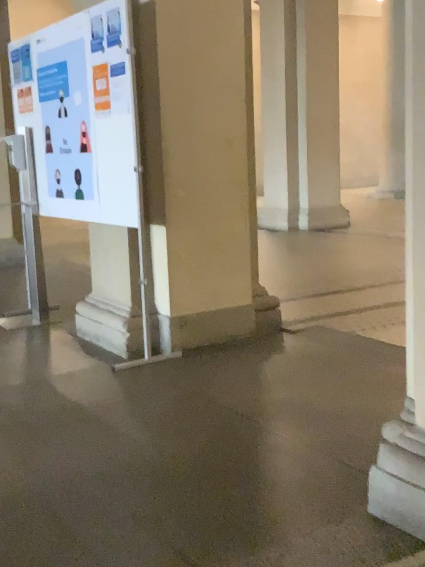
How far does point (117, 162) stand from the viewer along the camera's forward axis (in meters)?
4.30

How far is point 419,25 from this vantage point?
214cm

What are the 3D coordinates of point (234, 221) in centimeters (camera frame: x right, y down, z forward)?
(12, -36, 448)

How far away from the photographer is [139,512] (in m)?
2.50

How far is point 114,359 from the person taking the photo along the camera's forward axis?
4.35m

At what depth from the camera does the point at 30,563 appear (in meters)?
2.20

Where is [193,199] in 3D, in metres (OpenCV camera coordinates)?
(-0.10, -0.47, 4.30)

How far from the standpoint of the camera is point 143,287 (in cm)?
421

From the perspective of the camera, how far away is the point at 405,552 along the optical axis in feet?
7.20

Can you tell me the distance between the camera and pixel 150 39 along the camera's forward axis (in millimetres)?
4143

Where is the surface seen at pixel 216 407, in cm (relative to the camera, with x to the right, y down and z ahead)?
(1, 55, 349)

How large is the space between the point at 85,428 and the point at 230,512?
977 millimetres

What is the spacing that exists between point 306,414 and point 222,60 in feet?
6.75

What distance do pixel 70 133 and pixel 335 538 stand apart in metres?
3.30

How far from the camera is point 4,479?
2756 mm

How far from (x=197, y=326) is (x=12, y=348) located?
1.15 metres
